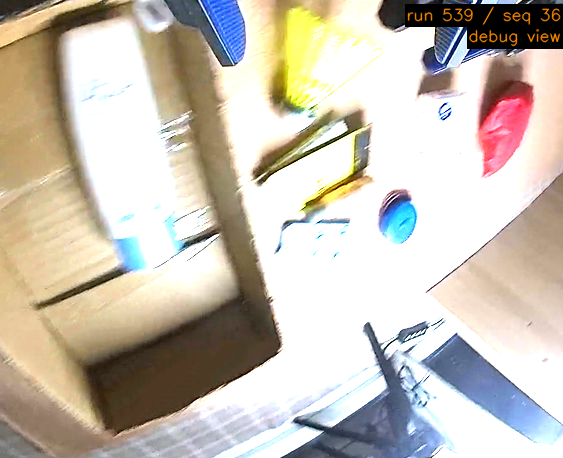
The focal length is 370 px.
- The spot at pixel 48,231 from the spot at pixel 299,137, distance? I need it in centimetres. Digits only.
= 19.2
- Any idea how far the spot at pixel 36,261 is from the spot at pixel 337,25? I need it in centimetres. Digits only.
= 27.0
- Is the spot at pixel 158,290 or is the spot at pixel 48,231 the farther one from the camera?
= spot at pixel 158,290
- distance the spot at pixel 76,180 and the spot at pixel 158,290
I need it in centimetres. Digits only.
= 10.2
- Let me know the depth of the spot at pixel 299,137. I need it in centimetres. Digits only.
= 26.8
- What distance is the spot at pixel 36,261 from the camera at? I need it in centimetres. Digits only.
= 20.5
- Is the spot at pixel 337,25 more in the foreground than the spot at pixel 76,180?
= no
